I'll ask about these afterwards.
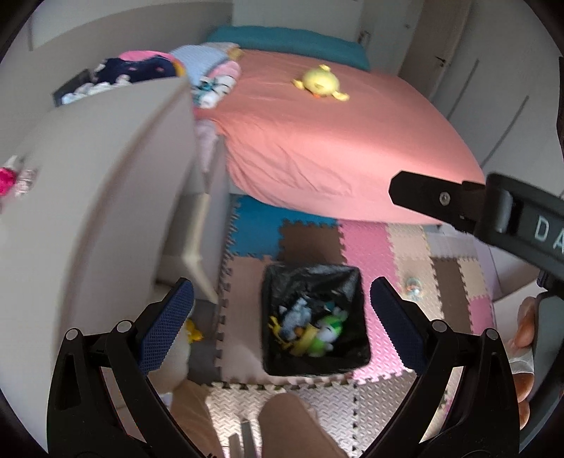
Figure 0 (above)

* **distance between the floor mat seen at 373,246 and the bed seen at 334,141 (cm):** 58.4
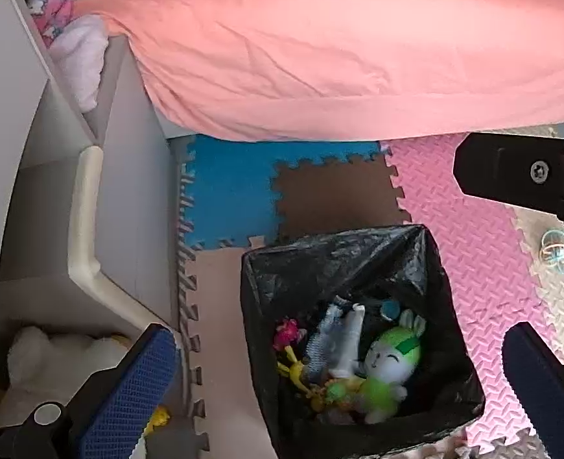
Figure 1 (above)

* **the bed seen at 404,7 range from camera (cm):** 67.2
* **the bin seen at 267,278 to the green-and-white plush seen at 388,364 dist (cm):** 26.9
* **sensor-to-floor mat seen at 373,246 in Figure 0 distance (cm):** 104.9
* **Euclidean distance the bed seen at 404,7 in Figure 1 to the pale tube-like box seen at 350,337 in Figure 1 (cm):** 65.9
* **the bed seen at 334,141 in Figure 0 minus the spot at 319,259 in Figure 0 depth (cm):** -22.4
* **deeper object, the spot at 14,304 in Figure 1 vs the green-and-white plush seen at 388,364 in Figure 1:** green-and-white plush seen at 388,364 in Figure 1
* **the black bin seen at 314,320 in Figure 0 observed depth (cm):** 77.5
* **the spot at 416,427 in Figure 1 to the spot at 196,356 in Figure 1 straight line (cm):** 48.2
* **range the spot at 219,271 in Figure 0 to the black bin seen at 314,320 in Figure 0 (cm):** 42.9
